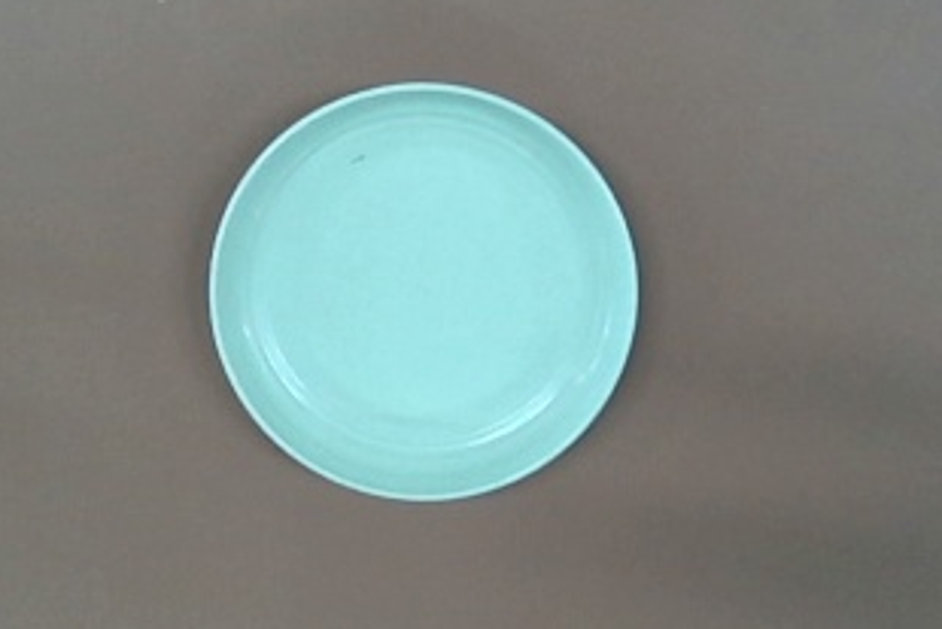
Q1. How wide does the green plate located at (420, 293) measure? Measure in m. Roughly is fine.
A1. About 0.20m across.

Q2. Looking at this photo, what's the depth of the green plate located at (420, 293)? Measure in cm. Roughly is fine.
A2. That's 57cm.

